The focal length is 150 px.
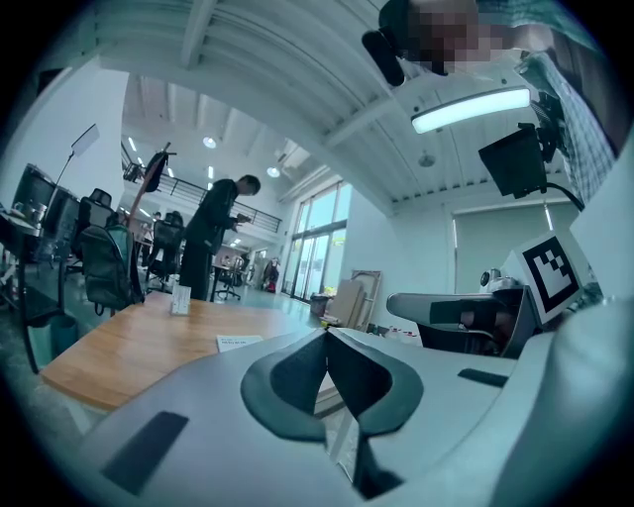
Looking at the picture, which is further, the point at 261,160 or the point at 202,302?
the point at 261,160

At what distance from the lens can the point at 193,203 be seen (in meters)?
4.738

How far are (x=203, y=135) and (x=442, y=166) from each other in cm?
685.8

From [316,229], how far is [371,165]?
329.9cm

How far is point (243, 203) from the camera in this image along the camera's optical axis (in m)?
5.924

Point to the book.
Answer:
(240,344)

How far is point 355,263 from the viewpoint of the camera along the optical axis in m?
3.411

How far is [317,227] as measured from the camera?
5.245 metres

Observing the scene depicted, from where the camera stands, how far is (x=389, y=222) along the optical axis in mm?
3038

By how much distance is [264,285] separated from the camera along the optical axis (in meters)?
5.618

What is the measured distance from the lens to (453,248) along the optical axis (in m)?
2.040

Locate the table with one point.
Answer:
[119,349]

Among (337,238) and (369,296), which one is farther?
(337,238)

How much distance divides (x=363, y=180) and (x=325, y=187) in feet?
11.899

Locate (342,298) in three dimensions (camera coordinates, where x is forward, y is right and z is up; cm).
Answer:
(313.0, 42.2, -94.7)

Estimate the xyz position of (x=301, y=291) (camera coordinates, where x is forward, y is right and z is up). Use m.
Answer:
(5.022, -0.715, -1.275)

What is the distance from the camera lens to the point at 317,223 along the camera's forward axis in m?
5.382

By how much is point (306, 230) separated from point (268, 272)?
2.260 meters

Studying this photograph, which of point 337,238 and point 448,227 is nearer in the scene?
point 448,227
